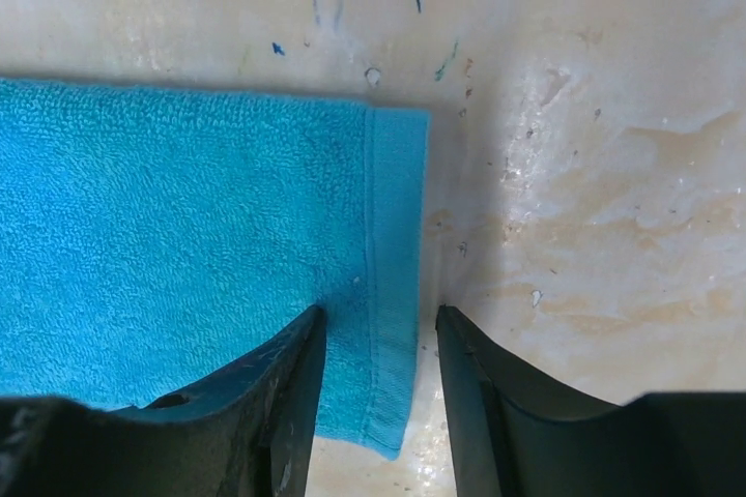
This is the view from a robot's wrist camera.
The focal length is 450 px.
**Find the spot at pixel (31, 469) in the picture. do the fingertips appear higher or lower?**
The fingertips are higher in the picture.

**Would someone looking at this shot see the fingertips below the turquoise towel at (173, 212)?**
Yes.

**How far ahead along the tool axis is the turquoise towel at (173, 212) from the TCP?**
1.5 cm in the pointing direction.

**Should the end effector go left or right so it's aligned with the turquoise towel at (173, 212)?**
Pretty sure it's left.

